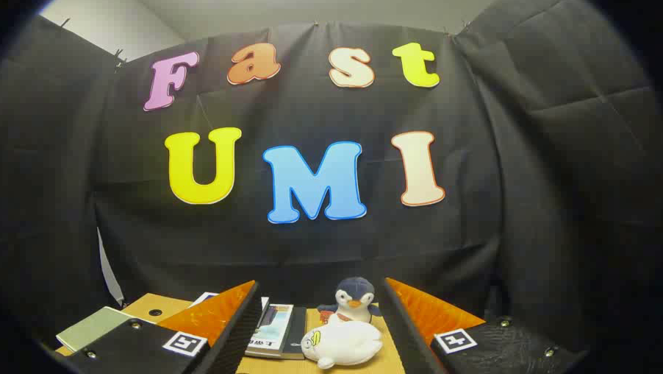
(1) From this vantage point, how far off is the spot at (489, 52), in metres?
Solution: Roughly 0.712 metres.
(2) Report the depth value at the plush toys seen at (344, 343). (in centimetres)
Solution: The depth is 42.9 centimetres.
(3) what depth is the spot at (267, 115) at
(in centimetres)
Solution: About 85.0 centimetres.
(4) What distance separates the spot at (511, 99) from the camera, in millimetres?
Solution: Roughly 676 millimetres.
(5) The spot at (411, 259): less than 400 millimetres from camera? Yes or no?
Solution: no
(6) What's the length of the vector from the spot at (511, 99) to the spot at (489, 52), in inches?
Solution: roughly 11.1 inches
